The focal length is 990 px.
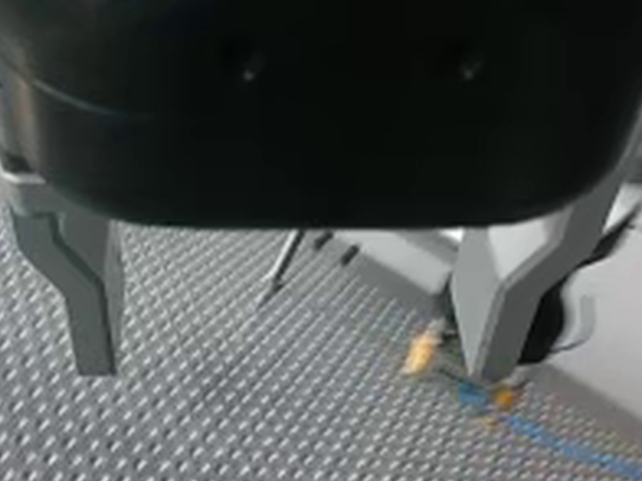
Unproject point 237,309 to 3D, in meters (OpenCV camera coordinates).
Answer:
(-0.066, 0.055, 0.786)

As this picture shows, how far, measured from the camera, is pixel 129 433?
60.3 cm

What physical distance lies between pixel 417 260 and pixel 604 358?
0.493m

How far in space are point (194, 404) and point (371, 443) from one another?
0.138m

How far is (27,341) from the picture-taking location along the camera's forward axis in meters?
0.633

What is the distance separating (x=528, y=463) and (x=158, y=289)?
0.320 metres

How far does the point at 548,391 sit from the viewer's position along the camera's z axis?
907 millimetres

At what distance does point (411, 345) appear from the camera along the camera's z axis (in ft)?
2.844

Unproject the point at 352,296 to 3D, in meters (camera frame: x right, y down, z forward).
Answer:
(0.028, 0.050, 0.893)

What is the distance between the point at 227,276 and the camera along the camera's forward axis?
32.37 inches

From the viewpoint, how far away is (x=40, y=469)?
544 millimetres

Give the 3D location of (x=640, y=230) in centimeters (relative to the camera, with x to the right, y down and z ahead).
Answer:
(41.7, -1.1, 136.4)

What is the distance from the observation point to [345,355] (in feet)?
2.634

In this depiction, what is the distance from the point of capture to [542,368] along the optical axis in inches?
36.95

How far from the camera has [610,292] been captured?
140.3 cm

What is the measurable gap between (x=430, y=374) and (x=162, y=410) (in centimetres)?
17.4

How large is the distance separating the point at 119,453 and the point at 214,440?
0.074 m

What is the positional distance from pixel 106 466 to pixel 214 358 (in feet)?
0.522
